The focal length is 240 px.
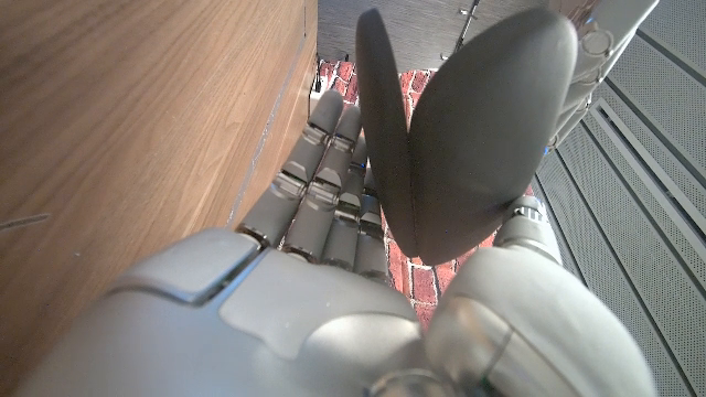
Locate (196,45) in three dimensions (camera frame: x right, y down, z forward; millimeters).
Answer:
(-139, -129, 212)

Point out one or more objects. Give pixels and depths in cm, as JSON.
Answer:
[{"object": "case", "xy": [463, 132], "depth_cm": 8.0}]

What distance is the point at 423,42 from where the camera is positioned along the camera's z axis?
1.681 metres

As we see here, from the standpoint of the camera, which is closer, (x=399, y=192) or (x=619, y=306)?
(x=399, y=192)

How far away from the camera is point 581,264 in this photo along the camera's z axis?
134.5 centimetres

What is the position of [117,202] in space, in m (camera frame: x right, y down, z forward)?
(-0.152, -0.003, 0.156)

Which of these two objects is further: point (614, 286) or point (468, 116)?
point (614, 286)

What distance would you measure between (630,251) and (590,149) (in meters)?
0.520

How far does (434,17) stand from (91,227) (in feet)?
6.327

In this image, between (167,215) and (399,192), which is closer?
(399,192)

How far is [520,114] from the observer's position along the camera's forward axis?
0.075 metres

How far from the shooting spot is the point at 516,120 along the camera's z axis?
0.252ft

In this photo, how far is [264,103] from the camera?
16.03 inches

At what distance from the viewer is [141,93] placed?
6.39 inches

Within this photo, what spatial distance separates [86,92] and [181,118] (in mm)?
78

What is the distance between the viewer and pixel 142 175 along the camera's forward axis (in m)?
0.173

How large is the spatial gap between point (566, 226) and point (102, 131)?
188.5cm

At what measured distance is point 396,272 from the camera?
63.3cm
